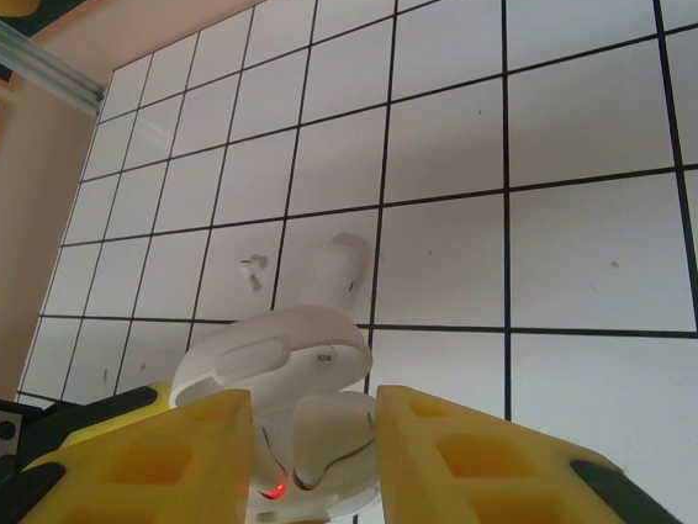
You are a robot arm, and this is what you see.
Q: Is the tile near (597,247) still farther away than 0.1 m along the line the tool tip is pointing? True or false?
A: true
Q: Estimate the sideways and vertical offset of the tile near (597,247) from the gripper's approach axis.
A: right: 182 mm; down: 71 mm
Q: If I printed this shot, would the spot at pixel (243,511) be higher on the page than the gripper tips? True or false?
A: false
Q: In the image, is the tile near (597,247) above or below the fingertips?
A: above
